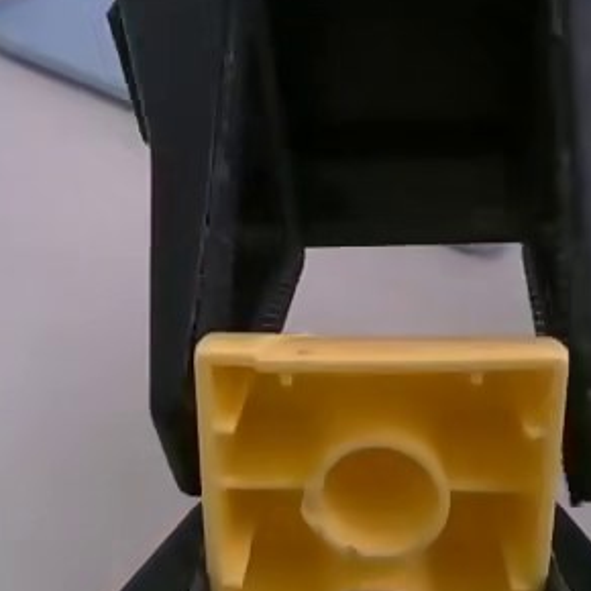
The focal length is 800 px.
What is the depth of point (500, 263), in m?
0.529
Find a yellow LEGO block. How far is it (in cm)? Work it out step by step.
Position in the image: (373, 571)
Edge pixels: (204, 534), (551, 534)
Size in the image = 551 − 204 = 347 px
Physical size ≈ 3.2 cm
Depth = focal length × physical size / size in the image = 800 × 3.2 / 347 = 7.4 cm
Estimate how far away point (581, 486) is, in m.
0.079
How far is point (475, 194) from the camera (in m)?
0.146
